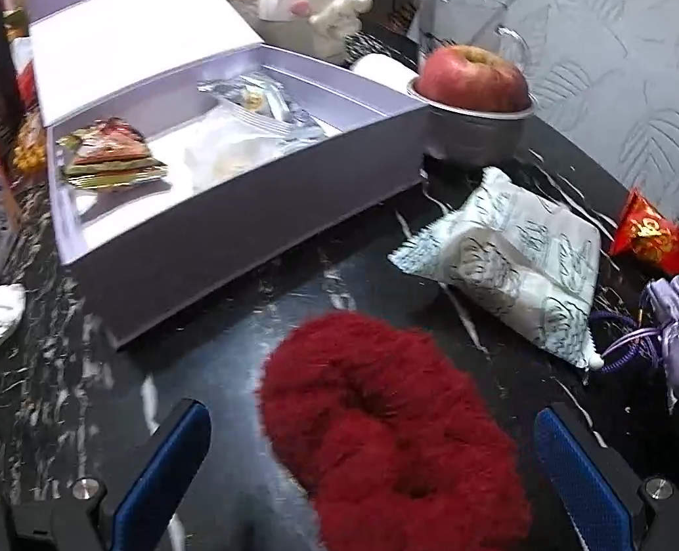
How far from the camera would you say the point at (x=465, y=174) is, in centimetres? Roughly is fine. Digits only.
28

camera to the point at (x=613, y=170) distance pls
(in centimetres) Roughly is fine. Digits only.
37

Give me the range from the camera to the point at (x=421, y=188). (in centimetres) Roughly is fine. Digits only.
27

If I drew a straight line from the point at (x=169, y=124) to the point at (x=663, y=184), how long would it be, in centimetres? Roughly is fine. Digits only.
51

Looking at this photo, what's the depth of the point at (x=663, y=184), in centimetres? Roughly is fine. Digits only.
32

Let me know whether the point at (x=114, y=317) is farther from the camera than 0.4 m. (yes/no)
no

